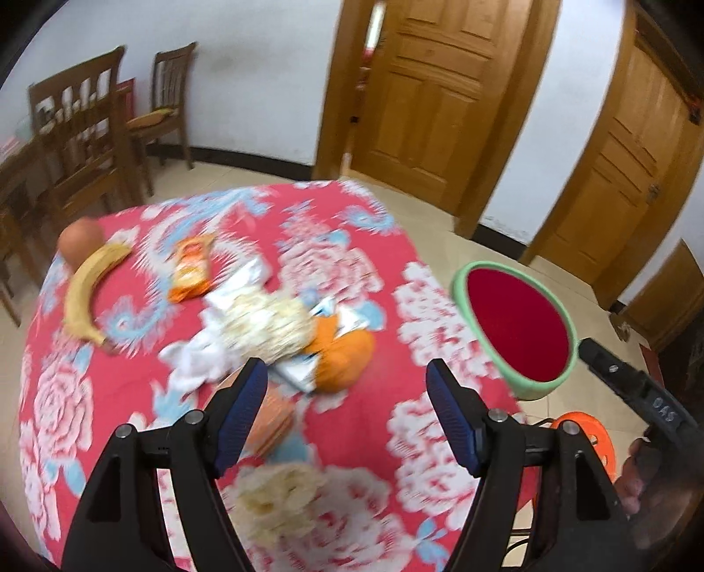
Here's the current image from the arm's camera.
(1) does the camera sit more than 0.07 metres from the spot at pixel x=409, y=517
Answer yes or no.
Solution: Yes
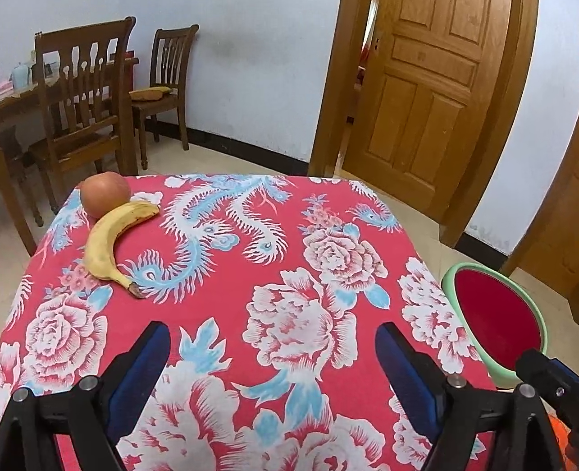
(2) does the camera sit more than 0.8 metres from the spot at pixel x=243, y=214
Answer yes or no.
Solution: No
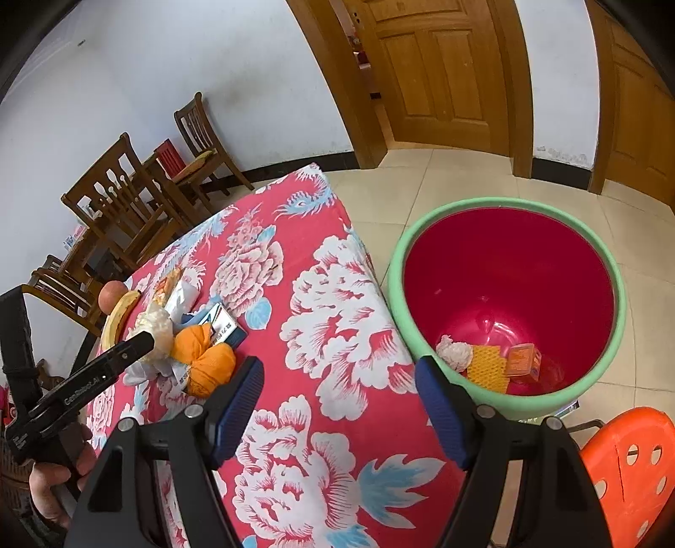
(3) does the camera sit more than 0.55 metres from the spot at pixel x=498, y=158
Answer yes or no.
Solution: Yes
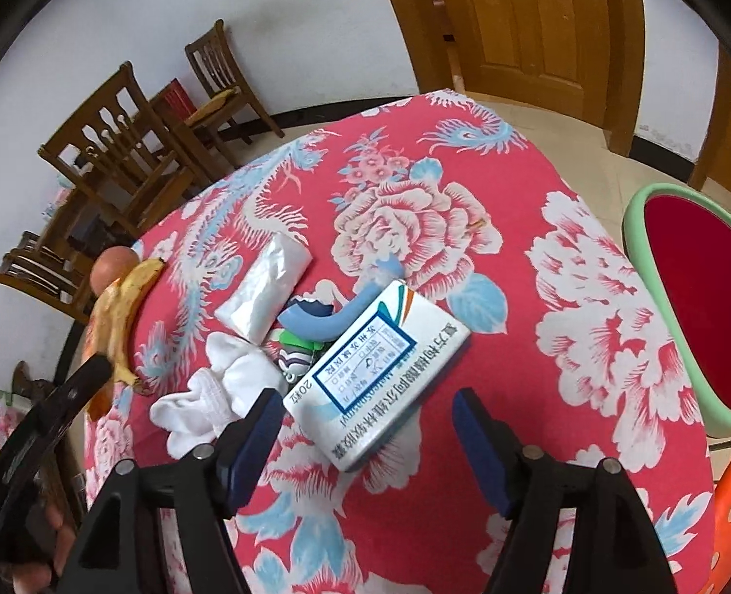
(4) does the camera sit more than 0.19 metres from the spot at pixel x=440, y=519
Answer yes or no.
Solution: No
